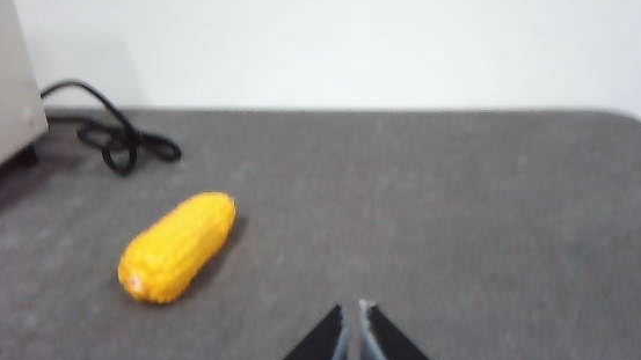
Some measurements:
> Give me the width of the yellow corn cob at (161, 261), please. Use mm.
44 mm
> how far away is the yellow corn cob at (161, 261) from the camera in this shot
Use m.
0.341 m
